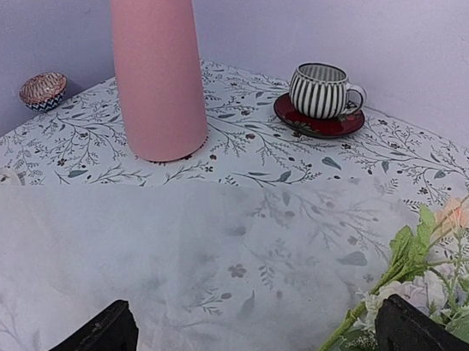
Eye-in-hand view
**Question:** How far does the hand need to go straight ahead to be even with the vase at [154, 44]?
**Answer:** Looks like 26.0 centimeters.

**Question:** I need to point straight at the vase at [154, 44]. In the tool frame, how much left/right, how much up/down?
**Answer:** Move 10.8 centimeters to the left and 8.9 centimeters up.

